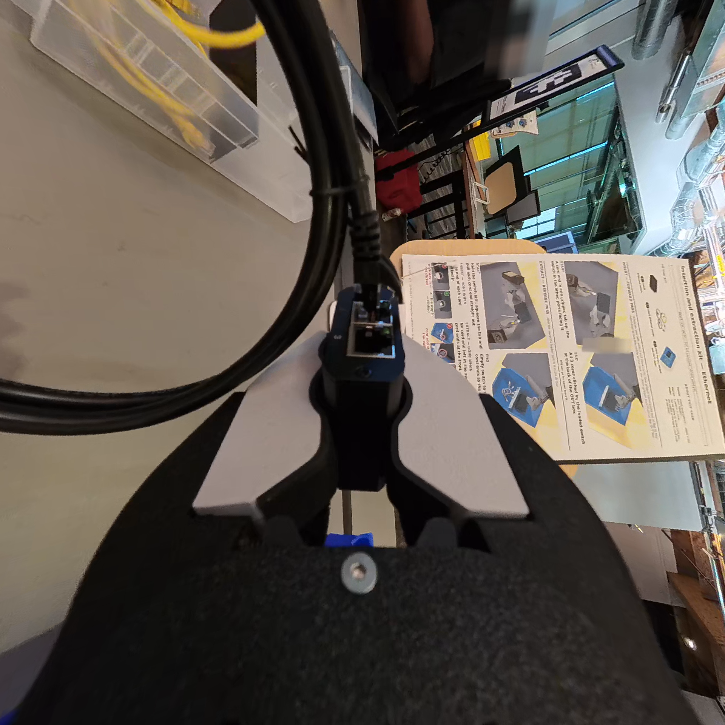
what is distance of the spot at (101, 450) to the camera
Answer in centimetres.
22.1 centimetres.
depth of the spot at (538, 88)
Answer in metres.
0.834 metres.
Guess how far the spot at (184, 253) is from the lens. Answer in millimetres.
293 millimetres.
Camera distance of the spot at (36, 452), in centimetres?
19.3 centimetres.
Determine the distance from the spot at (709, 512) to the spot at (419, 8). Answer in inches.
237.9 inches.
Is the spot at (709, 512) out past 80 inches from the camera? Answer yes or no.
Yes.
